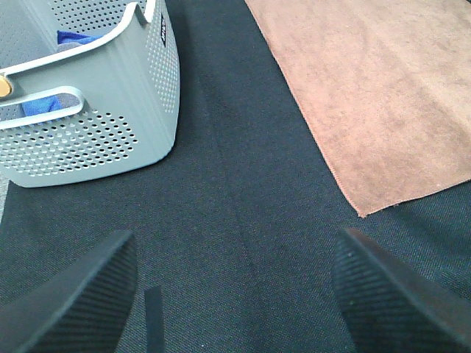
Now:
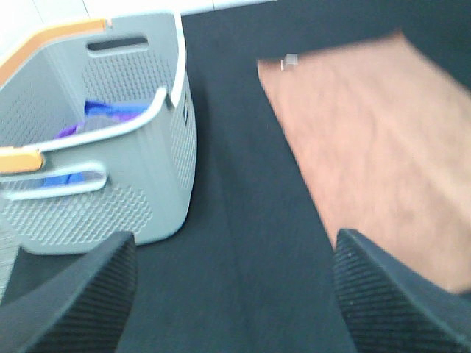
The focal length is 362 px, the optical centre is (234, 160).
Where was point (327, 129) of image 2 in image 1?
[316, 43]
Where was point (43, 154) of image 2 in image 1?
[9, 77]
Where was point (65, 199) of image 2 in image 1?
[44, 127]
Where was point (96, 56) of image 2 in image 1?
out of view
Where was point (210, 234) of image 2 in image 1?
[199, 157]
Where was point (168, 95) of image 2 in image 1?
[138, 6]
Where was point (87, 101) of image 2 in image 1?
[59, 31]
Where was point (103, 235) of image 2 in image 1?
[91, 162]
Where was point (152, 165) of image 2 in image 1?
[130, 84]
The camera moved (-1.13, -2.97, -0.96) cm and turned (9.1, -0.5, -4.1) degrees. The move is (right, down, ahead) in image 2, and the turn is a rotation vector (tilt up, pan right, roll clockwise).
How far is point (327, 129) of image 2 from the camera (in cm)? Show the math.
In image 1: (316, 43)
Lens distortion: small
With the camera's turn undone = (316, 43) rotated by (-9.1, 0.5, 4.1) degrees = (322, 110)
Disparity in y = 110 - 129 = -19 px
Pixels from centre = 110 - 160 = -50 px
Depth = (focal length * move down - pixels from centre * move ahead) / disparity = (362 * (-2.97) - (-50) * (-0.96)) / (-19) = (-1075.14 - 48) / (-19) = -1123.14 / (-19) = 59.1 cm
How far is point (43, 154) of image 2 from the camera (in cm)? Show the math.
In image 1: (9, 77)
Lens distortion: small
With the camera's turn undone = (9, 77) rotated by (-9.1, 0.5, 4.1) degrees = (23, 121)
Disparity in y = 121 - 154 = -33 px
Pixels from centre = 121 - 160 = -39 px
Depth = (focal length * move down - pixels from centre * move ahead) / disparity = (362 * (-2.97) - (-39) * (-0.96)) / (-33) = (-1075.14 - 37.44) / (-33) = -1112.58 / (-33) = 33.7 cm
